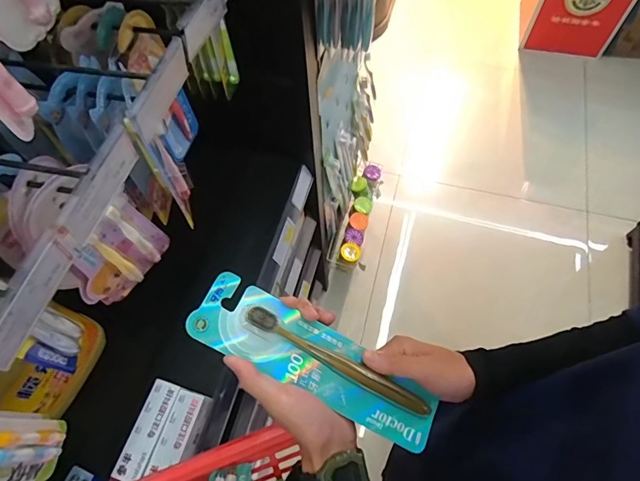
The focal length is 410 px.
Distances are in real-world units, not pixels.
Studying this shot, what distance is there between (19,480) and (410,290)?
1383 millimetres

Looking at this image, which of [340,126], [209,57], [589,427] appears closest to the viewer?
[589,427]

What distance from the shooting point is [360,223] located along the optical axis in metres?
1.419

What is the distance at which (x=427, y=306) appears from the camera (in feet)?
5.336

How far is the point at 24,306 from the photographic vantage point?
0.980 feet

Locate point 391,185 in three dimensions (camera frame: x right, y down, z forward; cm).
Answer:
(32.6, -25.0, 187.6)

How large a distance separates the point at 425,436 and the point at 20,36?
50.5 centimetres

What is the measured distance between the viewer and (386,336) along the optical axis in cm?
155.4

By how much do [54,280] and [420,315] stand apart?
144.4 centimetres

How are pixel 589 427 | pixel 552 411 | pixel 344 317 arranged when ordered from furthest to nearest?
pixel 344 317 → pixel 552 411 → pixel 589 427

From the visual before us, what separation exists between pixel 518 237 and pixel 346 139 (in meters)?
0.970

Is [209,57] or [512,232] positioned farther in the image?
[512,232]

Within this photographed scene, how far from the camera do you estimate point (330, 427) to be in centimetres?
33.8

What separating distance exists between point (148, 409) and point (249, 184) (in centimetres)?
54.5

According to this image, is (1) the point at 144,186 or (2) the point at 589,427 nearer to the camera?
(2) the point at 589,427

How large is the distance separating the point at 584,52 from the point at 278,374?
2.425m

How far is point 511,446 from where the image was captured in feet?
1.033

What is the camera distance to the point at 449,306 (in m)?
1.635

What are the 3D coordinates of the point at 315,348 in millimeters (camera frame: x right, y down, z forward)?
(-4, 94, 361)

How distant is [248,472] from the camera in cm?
62.6

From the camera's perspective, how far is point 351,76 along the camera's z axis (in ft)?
3.533

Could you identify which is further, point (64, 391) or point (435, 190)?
point (435, 190)

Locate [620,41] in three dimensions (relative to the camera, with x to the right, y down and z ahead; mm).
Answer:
(1469, -972, 2009)
